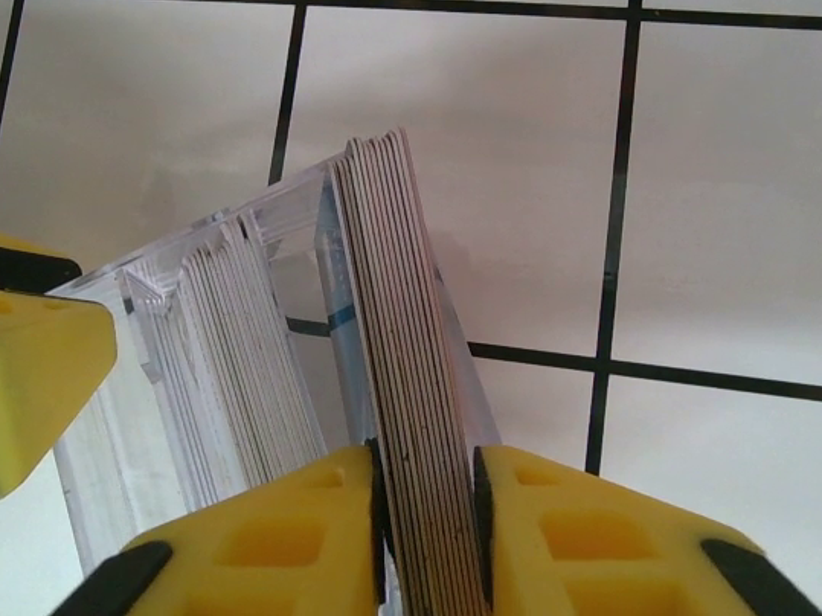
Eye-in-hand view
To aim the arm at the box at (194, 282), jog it 4.5 centimeters left and 1.8 centimeters up.
